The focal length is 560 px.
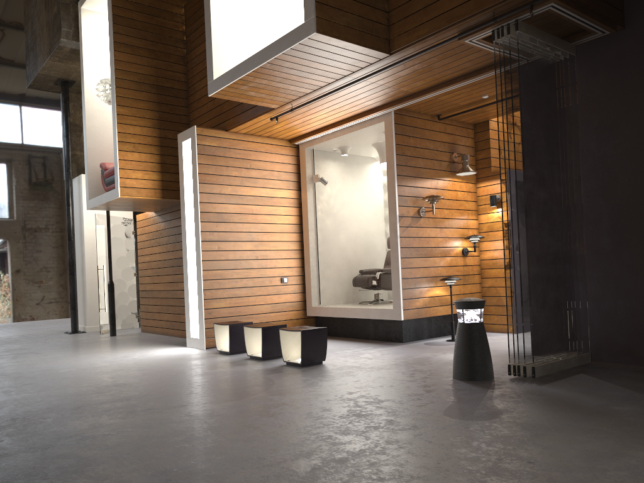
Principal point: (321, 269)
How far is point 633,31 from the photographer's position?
501 cm

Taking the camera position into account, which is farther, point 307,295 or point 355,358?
point 307,295

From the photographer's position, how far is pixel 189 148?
7.82 metres

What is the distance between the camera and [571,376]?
4.72 m

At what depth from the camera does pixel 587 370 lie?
4930 millimetres

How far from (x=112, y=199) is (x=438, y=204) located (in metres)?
4.81

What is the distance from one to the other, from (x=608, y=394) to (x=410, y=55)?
344cm

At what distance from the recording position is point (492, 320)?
319 inches

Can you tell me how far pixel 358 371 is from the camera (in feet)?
17.8

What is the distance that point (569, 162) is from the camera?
5071mm

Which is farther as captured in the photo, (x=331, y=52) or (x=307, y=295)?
(x=307, y=295)

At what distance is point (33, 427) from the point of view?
150 inches

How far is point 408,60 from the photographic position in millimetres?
5593

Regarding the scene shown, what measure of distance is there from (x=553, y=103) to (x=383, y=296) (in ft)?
16.8

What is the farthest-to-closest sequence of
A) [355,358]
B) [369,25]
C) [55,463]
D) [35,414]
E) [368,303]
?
1. [368,303]
2. [355,358]
3. [369,25]
4. [35,414]
5. [55,463]

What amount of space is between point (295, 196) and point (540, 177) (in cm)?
456

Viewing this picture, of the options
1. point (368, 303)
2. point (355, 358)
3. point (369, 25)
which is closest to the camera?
point (369, 25)

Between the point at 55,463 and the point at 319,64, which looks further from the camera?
the point at 319,64

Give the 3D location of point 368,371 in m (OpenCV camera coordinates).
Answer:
(0.45, 0.99, 5.40)

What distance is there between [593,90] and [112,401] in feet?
17.0

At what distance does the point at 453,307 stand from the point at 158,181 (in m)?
4.80

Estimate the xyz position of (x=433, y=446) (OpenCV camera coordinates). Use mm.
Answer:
(603, 959, 3011)

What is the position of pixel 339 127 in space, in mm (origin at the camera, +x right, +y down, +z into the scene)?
(250, -1981, 7771)
